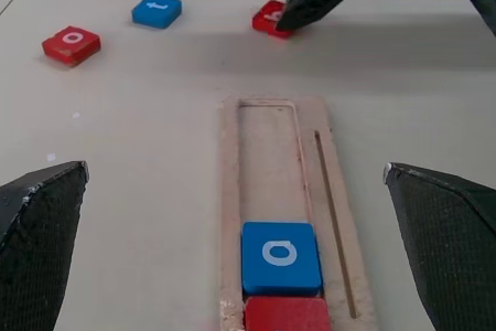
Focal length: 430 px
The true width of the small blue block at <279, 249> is 1.2 in.
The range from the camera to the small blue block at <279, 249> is 7.1 in.
